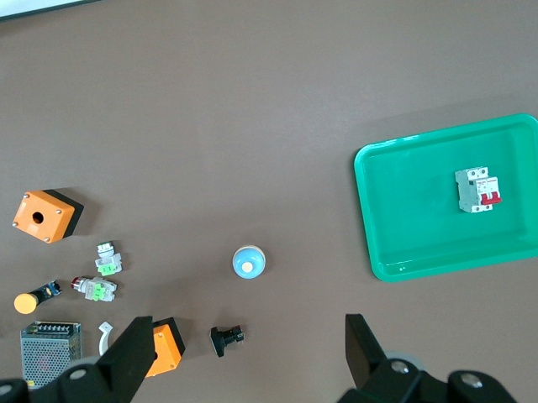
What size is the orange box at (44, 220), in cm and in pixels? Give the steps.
True span ≈ 9.3 cm
Opposite edges: (36, 237), (58, 193)
Span in pixels = √((58 − 36)² + (237 − 193)²) = 49 px
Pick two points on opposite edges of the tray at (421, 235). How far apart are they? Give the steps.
True span ≈ 26.6 cm
Opposite edges: (442, 129), (467, 268)
Span in pixels = √((467 − 442)² + (268 − 129)²) = 141 px
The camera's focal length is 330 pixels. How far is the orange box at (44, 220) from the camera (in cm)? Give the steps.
Depth = focal length × true span ÷ span in pixels = 330 × 9.3 ÷ 49 = 62.6 cm
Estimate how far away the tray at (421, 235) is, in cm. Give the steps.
Depth = focal length × true span ÷ span in pixels = 330 × 26.6 ÷ 141 = 62.3 cm
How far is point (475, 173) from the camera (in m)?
0.568
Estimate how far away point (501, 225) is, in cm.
62.3
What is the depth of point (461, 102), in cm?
59.8
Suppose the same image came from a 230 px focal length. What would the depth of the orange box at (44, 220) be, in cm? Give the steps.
Depth = focal length × true span ÷ span in pixels = 230 × 9.3 ÷ 49 = 43.7 cm
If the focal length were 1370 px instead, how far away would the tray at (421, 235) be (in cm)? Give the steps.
Depth = focal length × true span ÷ span in pixels = 1370 × 26.6 ÷ 141 = 258.5 cm
